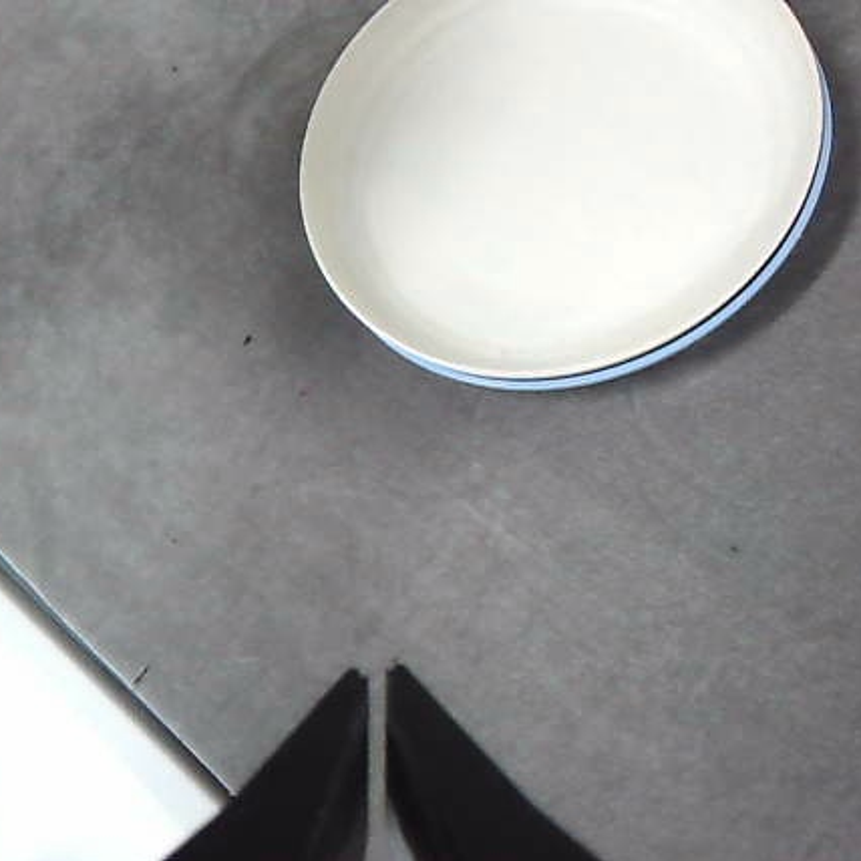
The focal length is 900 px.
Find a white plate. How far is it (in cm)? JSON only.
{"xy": [546, 182], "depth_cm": 38.3}
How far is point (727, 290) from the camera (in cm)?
32.4
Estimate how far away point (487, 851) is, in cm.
7.7
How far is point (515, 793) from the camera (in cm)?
8.6
